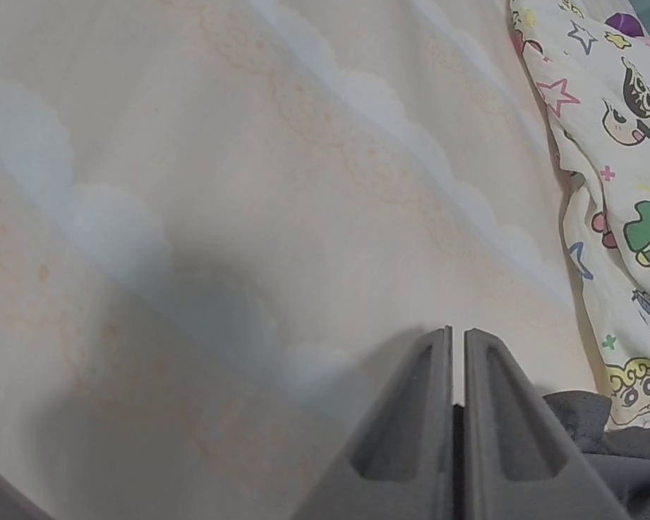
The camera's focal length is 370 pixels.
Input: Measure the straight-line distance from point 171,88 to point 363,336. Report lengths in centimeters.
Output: 7.9 centimeters.
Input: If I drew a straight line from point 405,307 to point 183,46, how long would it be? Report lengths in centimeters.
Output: 9.3 centimeters.
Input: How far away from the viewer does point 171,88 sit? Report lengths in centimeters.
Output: 8.5 centimeters.
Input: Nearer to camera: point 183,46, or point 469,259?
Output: Point 183,46.
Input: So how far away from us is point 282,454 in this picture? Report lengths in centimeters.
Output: 8.7 centimeters.
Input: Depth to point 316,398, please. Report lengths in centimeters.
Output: 9.3 centimeters.
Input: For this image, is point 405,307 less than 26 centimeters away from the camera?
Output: Yes.
